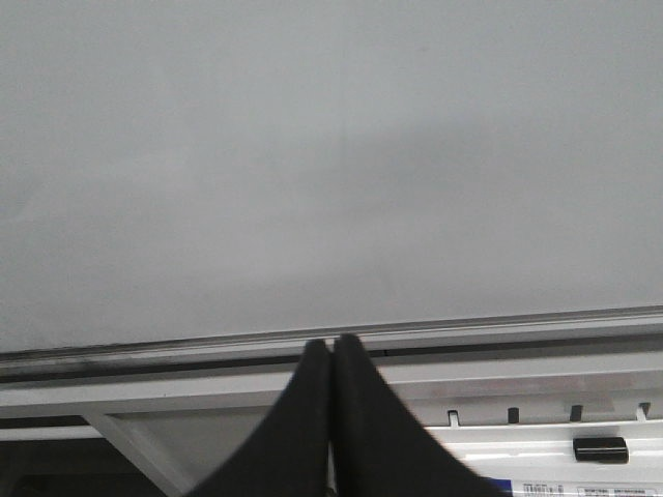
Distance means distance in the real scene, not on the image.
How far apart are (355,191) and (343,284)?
6.1cm

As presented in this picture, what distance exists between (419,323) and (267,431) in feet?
0.706

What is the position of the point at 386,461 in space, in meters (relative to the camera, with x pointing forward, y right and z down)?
(0.068, 0.007, 0.030)

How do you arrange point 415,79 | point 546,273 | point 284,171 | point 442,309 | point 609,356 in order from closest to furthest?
point 415,79, point 284,171, point 546,273, point 442,309, point 609,356

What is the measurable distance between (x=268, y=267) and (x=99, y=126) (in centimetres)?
10.0

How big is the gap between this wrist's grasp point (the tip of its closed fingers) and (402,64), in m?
0.119

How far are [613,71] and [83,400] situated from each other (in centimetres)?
37.5

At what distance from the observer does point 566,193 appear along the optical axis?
8.58 inches

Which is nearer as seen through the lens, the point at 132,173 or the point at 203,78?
the point at 203,78

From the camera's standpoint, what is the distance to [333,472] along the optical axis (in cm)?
10.0

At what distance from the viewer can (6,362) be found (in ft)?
1.121

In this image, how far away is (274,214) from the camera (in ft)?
0.774

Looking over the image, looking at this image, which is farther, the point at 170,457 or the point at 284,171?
the point at 170,457

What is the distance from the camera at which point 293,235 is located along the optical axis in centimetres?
24.4

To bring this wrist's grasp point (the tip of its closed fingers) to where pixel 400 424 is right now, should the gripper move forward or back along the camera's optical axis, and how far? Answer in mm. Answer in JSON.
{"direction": "back", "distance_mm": 40}

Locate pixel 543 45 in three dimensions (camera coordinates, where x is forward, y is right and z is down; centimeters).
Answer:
(17.8, 7.2, -6.7)

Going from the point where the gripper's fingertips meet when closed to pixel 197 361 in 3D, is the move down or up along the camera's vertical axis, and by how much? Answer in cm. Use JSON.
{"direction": "down", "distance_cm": 4.6}

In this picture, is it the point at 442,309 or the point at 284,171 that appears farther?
the point at 442,309

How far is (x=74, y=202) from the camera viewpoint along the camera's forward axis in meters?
0.240

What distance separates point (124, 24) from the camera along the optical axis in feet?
0.597

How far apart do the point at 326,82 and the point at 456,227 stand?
9.1 centimetres

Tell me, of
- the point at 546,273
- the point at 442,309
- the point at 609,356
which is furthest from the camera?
the point at 609,356

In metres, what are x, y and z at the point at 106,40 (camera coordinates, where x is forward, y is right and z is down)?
(0.186, -0.083, -0.072)

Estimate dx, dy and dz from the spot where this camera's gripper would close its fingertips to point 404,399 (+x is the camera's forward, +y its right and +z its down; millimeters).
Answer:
(236, 47, 80)

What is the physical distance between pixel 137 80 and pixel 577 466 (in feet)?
1.150

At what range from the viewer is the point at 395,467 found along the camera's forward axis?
6.6 cm

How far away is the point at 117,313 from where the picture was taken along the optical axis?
0.970 feet
